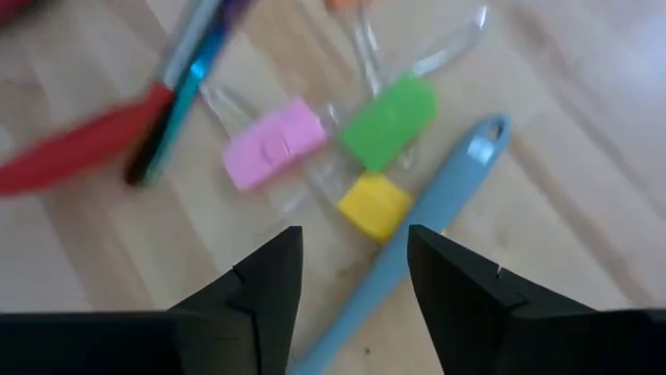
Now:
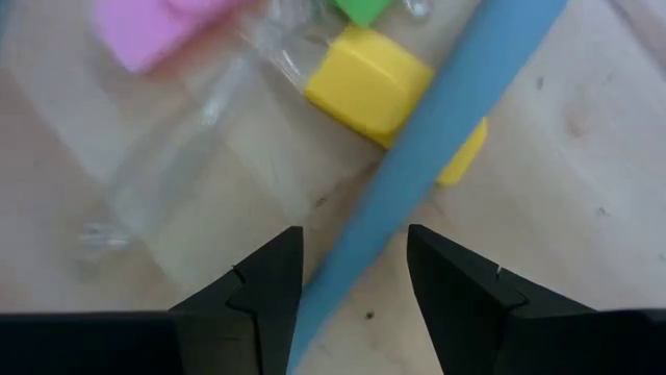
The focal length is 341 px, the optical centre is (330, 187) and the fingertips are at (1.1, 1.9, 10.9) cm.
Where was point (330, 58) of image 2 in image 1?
[354, 191]
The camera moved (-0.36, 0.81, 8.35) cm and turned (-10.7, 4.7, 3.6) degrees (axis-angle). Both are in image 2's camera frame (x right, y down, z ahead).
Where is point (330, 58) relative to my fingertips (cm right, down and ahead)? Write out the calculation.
Same point in image 1: (354, 191)
Lens distortion: small
Corrected for the turn = (354, 191) rotated by (10.7, -4.7, -3.6) degrees = (324, 126)
Parallax in y = 126 − 58 = 68 px
Pixels from centre = 126 − 187 = -61 px
Depth = (focal length × move down − pixels from centre × move ahead) / parallax = (341 × 0.81 − (-61) × 8.35) / 68 = (276.21 − (-509.35)) / 68 = 785.56 / 68 = 11.6 cm
Right of the camera = (x − centre x) × depth / focal length = (330 − 330) × 11.6 / 341 = 0.0 cm
Down from the camera = (y − centre y) × depth / focal length = (58 − 187) × 11.6 / 341 = -4.4 cm
From the fingertips = (right, down, depth) − fingertips = (0.0, -4.4, 11.6) − (1.1, 1.9, 10.9) = (-1.1, -6.3, 0.7) cm
Between the fingers? no
